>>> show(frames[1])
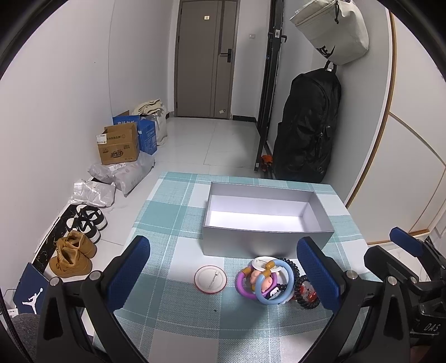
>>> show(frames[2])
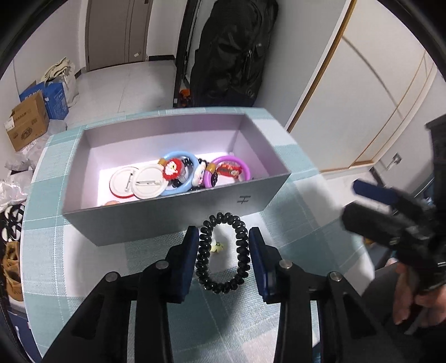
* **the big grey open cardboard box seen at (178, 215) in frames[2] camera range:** 13.0 centimeters.
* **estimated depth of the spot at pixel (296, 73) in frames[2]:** 32.0 centimeters.
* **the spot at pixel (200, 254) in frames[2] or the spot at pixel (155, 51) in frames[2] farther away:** The spot at pixel (155, 51) in frames[2].
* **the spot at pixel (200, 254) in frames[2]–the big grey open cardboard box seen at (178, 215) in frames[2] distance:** 3.6 centimeters.
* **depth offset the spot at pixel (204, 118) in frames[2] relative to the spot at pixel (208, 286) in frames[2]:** 6.6 centimeters.
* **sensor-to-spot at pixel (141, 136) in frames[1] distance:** 113.2 centimeters.
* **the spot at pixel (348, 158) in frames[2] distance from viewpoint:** 79.8 centimeters.
